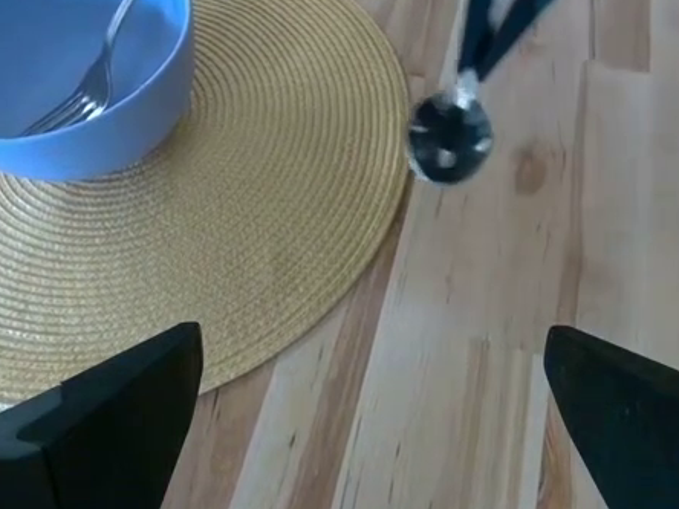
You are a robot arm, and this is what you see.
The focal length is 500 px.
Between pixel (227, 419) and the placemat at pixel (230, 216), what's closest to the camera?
Looks like pixel (227, 419).

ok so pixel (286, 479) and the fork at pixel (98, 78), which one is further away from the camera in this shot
It's the fork at pixel (98, 78).

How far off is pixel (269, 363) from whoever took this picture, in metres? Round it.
0.25 metres from the camera.

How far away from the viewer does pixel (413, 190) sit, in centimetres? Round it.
That's 30 centimetres.

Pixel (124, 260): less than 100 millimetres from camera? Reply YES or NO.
NO.

